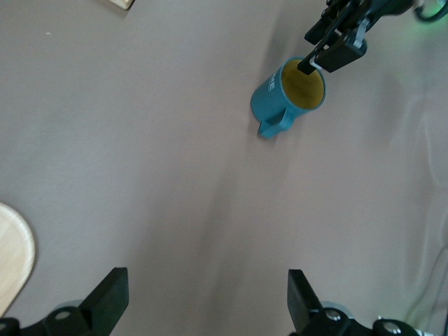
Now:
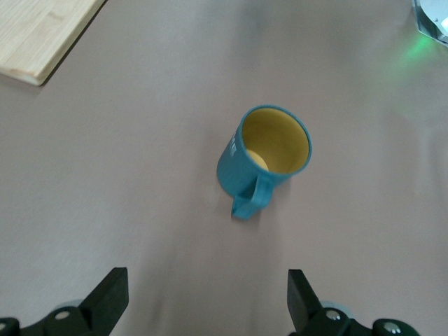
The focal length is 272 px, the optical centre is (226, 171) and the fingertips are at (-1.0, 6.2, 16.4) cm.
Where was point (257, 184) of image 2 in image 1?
[285, 113]
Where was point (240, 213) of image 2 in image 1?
[266, 133]
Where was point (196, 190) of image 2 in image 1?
[235, 111]
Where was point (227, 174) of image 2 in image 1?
[260, 104]
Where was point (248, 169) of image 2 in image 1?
[280, 102]
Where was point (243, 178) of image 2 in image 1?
[274, 108]
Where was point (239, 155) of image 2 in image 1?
[275, 91]
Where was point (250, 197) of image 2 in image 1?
[277, 122]
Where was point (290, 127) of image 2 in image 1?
[314, 79]
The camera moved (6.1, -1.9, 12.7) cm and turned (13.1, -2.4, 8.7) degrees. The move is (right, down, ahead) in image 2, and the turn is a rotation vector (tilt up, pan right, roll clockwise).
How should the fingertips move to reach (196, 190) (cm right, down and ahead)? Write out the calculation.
In image 1: (235, 111)
Lens distortion: small
Without the rotation = (235, 111) rotated by (-13.1, 2.4, -8.7) degrees = (242, 172)
Shift in x = 242 - 196 = 46 px
Pixels from centre = 242 - 226 = 16 px
Depth = (focal length * move right - pixels from centre * move ahead) / shift = (272 * 6.1 - 16 * 12.7) / 46 = (1659.2 - 203.2) / 46 = 1456 / 46 = 31.7 cm
Right of the camera = (x - centre x) * depth / focal length = (196 - 226) * 31.7 / 272 = -3.5 cm
Down from the camera = (y - centre y) * depth / focal length = (190 - 171) * 31.7 / 272 = 2.2 cm
From the fingertips = (right, down, depth) - fingertips = (-3.5, 2.2, 31.7) - (-1.0, 6.2, 16.4) = (-2.5, -4.0, 15.3) cm
Is that point where the fingertips would close? no
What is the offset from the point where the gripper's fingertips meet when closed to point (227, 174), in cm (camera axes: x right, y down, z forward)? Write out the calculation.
In image 1: (260, 104)
Lens distortion: small
Without the rotation = (260, 104) rotated by (-13.1, 2.4, -8.7) degrees = (265, 162)
Shift in x = 265 - 227 = 38 px
Pixels from centre = 265 - 226 = 39 px
Depth = (focal length * move right - pixels from centre * move ahead) / shift = (272 * 6.1 - 39 * 12.7) / 38 = (1659.2 - 495.3) / 38 = 1163.9 / 38 = 30.6 cm
Right of the camera = (x - centre x) * depth / focal length = (227 - 226) * 30.6 / 272 = 0.1 cm
Down from the camera = (y - centre y) * depth / focal length = (174 - 171) * 30.6 / 272 = 0.3 cm
From the fingertips = (right, down, depth) - fingertips = (0.1, 0.3, 30.6) - (-1.0, 6.2, 16.4) = (1.1, -5.9, 14.2) cm
Is that point where the fingertips would close? no
